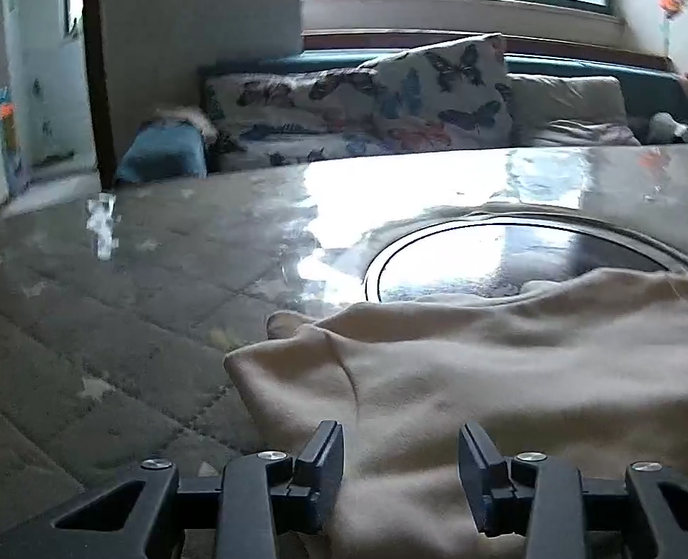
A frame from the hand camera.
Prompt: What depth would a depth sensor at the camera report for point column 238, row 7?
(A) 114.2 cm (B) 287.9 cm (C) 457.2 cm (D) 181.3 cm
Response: (D)

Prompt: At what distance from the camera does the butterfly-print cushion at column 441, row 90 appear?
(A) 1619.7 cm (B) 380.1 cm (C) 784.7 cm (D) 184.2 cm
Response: (D)

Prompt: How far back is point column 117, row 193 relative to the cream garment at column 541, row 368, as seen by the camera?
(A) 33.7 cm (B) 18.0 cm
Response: (A)

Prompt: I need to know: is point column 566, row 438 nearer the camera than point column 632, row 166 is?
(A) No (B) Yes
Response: (B)

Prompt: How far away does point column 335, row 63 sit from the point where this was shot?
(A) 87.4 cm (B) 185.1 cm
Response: (B)

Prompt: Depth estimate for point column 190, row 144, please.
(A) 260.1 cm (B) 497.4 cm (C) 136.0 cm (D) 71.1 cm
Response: (C)

